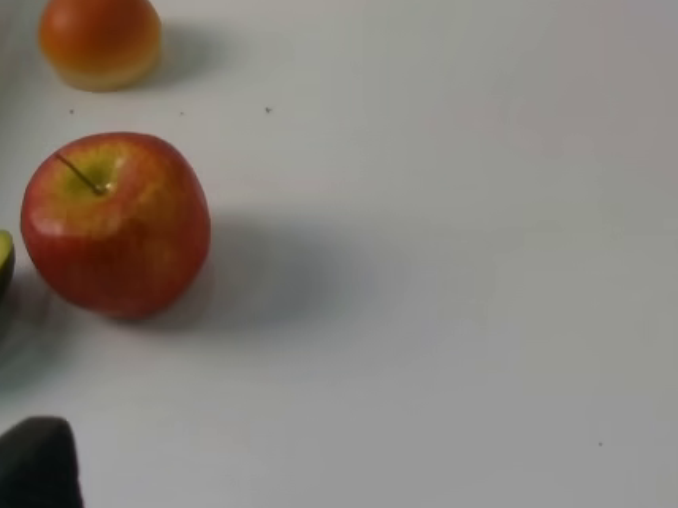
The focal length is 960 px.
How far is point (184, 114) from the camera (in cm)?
52.7
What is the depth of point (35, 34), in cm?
57.9
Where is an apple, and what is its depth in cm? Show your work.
Location: (113, 212)
Edge pixels: (76, 142), (159, 309)
Span in pixels = √((159 − 76)² + (309 − 142)²) = 186 px
True span ≈ 8.2 cm
Distance from the camera = focal length × true span ÷ span in pixels = 960 × 8.2 ÷ 186 = 42.3 cm
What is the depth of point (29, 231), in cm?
40.4
